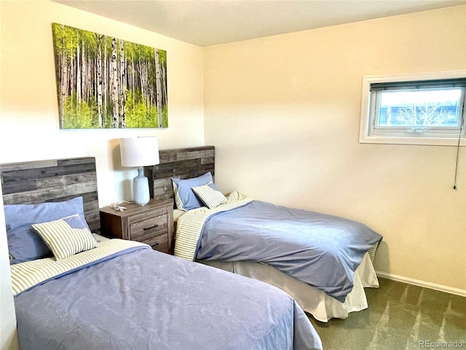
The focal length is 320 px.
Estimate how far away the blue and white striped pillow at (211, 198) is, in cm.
339.3
